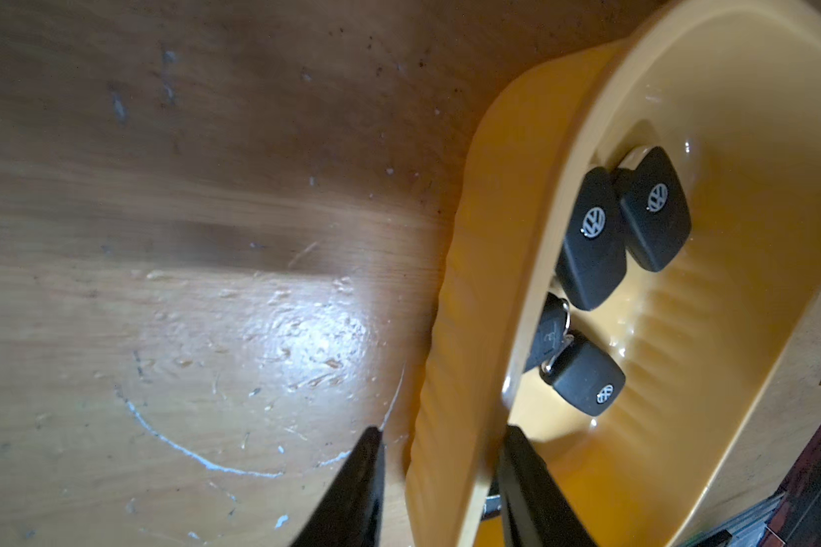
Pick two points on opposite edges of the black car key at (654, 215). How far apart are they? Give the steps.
True span ≈ 5.9 cm
Edges: (641, 149), (665, 266)
Span in pixels = √((665 − 641)² + (266 − 149)²) = 119 px
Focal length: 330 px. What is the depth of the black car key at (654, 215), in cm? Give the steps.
Distance = focal length × true span ÷ span in pixels = 330 × 5.9 ÷ 119 = 16.4 cm
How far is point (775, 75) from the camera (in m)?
0.10
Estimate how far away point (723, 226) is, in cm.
16.9
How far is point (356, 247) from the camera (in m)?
0.12
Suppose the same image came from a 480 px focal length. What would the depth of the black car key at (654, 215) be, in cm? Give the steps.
Distance = focal length × true span ÷ span in pixels = 480 × 5.9 ÷ 119 = 23.8 cm
